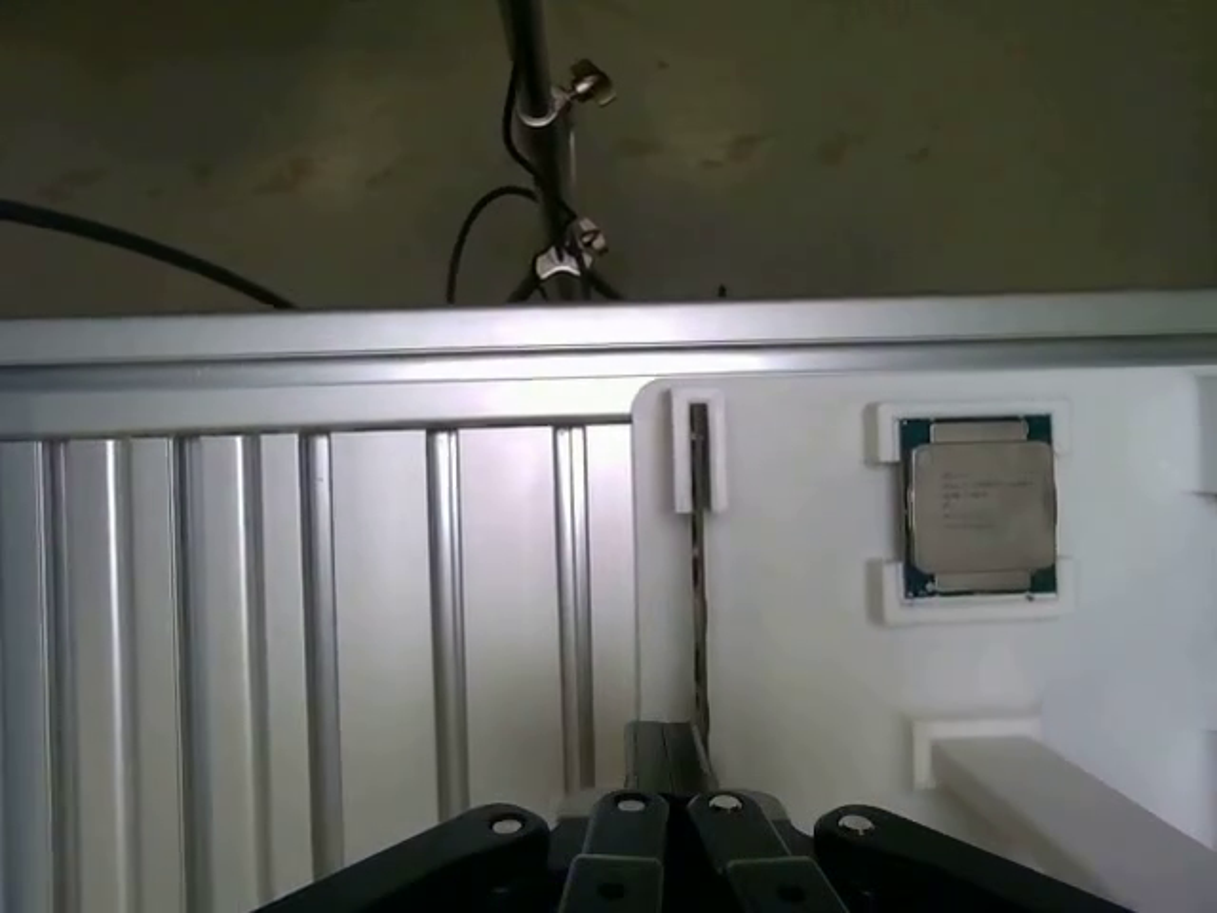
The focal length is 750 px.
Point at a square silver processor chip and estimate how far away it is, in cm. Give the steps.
Pixel: (982, 495)
Endpoints: (982, 434), (982, 588)
Size in the image = 588 - 434 = 154 px
Physical size ≈ 4.5 cm
Depth = focal length * physical size / size in the image = 750 * 4.5 / 154 = 21.9 cm
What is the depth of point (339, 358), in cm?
23.5
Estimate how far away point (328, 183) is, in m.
1.103
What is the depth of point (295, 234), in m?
1.096
